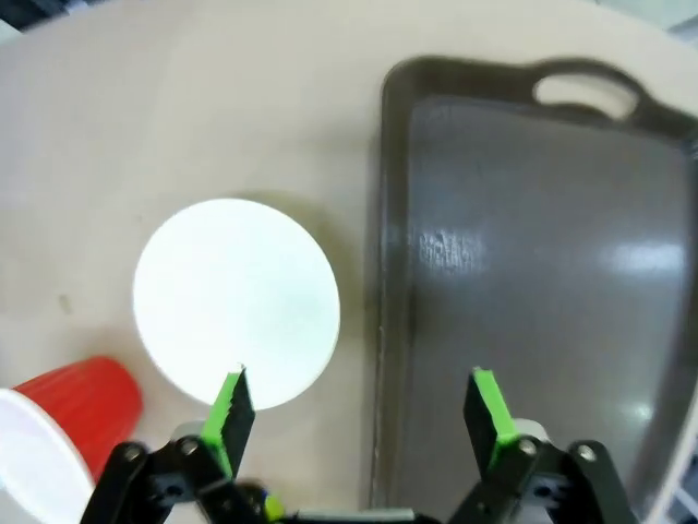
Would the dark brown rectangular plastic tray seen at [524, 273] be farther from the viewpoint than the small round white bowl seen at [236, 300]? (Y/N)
Y
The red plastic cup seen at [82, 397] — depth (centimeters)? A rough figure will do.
approximately 19 cm
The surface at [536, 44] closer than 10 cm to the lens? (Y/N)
N
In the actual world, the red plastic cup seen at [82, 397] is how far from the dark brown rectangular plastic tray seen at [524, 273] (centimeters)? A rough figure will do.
approximately 29 cm
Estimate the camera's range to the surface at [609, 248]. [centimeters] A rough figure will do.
approximately 24 cm
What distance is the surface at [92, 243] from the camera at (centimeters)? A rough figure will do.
approximately 24 cm
